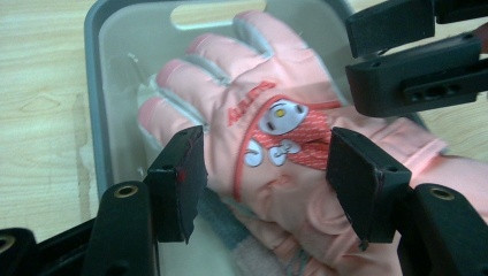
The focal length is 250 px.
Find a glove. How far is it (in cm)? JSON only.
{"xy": [248, 86], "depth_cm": 12.9}
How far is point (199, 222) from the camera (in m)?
0.193
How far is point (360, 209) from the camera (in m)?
0.078
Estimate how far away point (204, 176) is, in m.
0.098
